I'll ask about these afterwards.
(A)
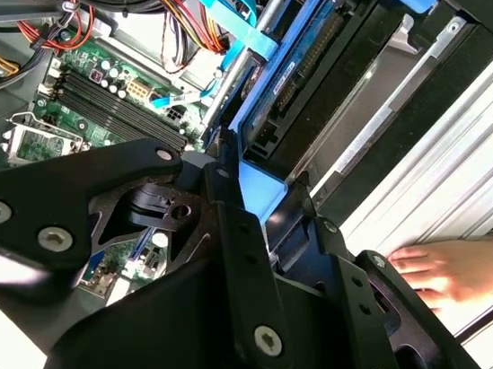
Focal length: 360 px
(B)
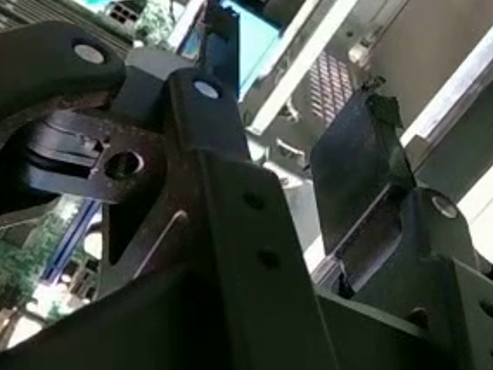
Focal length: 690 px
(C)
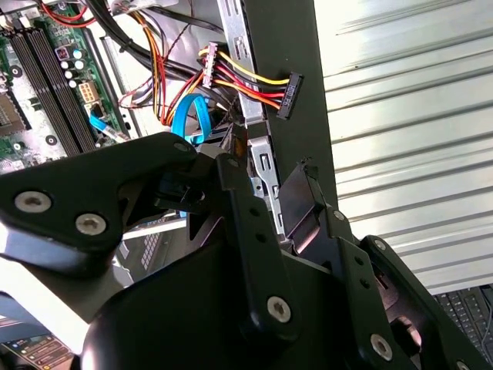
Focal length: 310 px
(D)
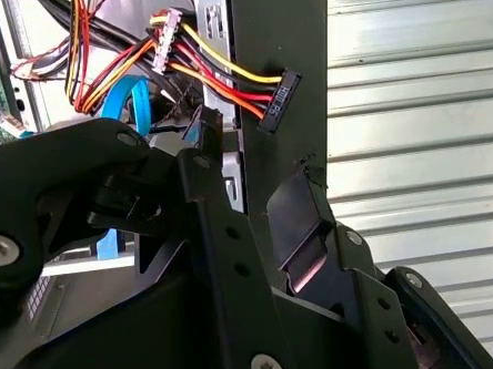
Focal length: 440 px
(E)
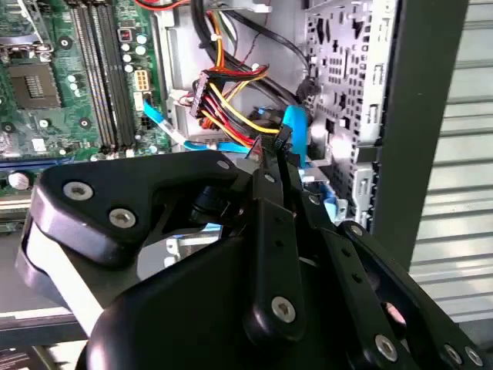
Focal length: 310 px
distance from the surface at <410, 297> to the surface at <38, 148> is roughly 36.5 cm
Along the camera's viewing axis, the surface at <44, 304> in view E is 22.5 cm out.
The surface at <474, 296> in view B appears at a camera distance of 9.5 cm.
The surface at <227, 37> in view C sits 16.6 cm from the camera.
